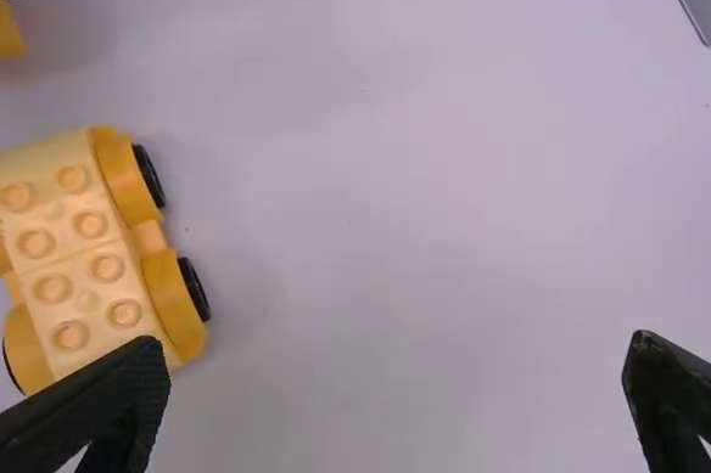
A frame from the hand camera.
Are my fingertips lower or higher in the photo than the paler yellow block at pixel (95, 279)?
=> lower
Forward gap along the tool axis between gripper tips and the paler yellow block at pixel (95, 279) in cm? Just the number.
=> 5.4
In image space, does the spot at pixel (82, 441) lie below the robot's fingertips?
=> yes
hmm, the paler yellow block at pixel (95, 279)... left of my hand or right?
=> left
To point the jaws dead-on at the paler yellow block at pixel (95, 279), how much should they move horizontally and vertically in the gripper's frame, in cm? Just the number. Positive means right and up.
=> -9.6, -2.1
